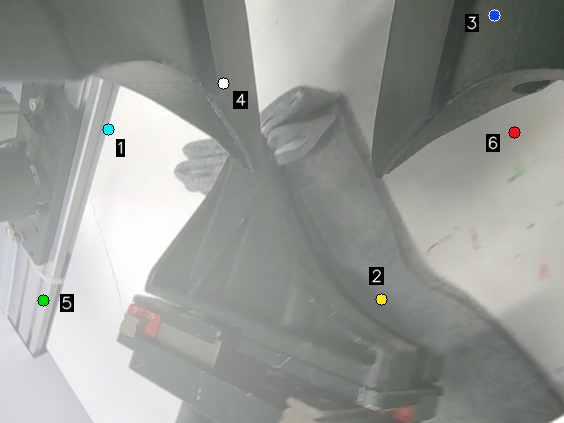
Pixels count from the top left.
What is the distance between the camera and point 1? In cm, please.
31.1 centimetres
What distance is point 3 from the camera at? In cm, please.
5.8 centimetres
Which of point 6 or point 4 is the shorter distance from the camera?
Point 4
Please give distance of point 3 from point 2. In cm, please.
15.2 centimetres
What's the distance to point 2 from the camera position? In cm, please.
19.2 centimetres
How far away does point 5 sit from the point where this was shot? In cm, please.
48.5 centimetres
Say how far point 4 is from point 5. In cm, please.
49.9 centimetres
